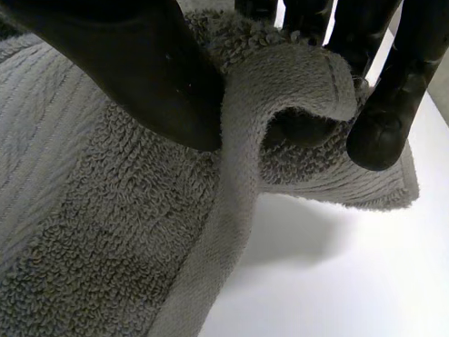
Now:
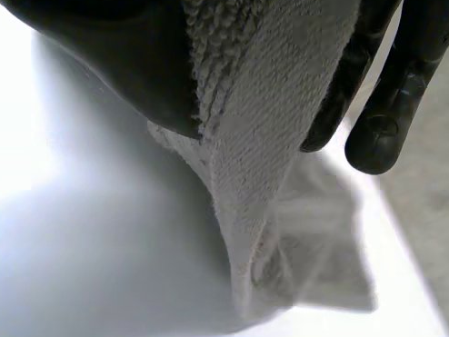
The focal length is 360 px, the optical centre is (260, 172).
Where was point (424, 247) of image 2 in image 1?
out of view
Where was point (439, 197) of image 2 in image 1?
out of view
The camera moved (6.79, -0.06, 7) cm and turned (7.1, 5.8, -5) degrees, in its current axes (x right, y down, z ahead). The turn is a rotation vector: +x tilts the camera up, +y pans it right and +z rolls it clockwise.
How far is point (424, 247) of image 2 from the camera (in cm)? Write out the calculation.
In image 1: out of view, so can't triangulate
Depth by eye ≈ 49.2 cm
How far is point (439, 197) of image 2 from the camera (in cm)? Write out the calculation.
In image 1: out of view, so can't triangulate
Depth by eye ≈ 48.6 cm
